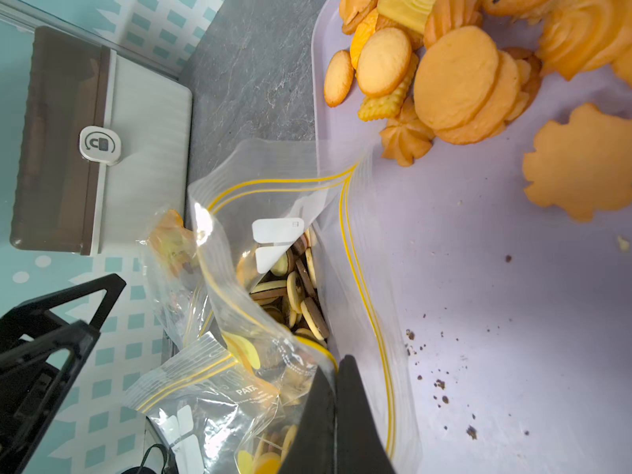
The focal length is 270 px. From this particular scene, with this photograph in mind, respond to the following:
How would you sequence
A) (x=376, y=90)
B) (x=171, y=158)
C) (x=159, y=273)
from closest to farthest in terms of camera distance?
(x=376, y=90) < (x=159, y=273) < (x=171, y=158)

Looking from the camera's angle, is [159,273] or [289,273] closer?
[289,273]

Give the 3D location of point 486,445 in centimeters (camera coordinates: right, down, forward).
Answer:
(8.9, 10.1, 13.5)

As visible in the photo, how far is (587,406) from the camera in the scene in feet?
0.353

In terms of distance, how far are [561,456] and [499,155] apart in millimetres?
135

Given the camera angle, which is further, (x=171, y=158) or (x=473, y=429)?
(x=171, y=158)

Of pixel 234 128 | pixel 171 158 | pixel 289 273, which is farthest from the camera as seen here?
pixel 171 158

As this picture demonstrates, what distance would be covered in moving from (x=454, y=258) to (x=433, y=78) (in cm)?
9.4

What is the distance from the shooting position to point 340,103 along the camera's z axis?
22.8 cm

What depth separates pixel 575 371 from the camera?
4.37 inches

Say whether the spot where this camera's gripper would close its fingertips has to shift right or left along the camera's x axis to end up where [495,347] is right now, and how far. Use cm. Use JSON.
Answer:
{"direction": "right", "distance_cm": 8.7}

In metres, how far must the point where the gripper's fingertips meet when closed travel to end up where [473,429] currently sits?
0.101

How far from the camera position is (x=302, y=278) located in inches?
8.62

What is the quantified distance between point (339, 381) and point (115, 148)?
52.3 cm

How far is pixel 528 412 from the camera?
12.3 centimetres

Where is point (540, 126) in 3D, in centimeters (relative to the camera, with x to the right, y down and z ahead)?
(11.3, -5.2, 12.4)

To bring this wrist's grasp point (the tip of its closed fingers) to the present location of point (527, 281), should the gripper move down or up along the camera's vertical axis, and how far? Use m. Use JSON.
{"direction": "up", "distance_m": 0.028}

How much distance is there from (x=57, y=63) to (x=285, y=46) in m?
0.371

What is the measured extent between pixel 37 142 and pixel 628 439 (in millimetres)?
638

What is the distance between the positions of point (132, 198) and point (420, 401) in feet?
1.687

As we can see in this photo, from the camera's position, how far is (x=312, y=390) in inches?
3.12

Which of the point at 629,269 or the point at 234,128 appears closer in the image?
the point at 629,269

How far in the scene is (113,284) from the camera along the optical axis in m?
0.277

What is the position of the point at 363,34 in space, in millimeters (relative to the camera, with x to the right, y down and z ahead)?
(36, -142, 193)

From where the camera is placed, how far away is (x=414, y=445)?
16.2cm

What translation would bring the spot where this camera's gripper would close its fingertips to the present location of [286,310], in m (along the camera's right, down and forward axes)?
(-0.031, 0.009, 0.130)

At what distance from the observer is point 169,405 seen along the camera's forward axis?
0.264m
